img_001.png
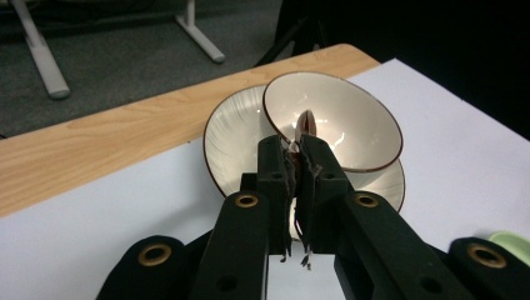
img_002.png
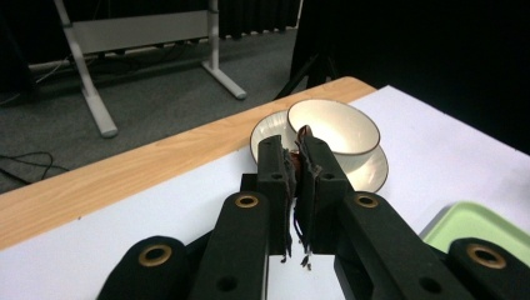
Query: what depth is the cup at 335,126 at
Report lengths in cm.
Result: 37.5 centimetres
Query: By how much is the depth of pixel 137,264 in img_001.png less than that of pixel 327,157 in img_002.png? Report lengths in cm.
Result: 4.0 centimetres
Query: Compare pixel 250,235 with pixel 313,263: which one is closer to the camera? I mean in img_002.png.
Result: pixel 250,235
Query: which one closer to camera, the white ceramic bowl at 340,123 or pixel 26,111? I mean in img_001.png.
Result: the white ceramic bowl at 340,123
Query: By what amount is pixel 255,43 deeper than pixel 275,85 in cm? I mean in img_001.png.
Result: 150.0 centimetres
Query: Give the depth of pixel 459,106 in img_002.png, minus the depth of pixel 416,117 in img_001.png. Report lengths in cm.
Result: 47.1 centimetres
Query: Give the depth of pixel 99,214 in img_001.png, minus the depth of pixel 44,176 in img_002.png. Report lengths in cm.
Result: -90.0 centimetres
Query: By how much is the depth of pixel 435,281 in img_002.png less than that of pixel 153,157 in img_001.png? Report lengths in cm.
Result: 19.2 centimetres
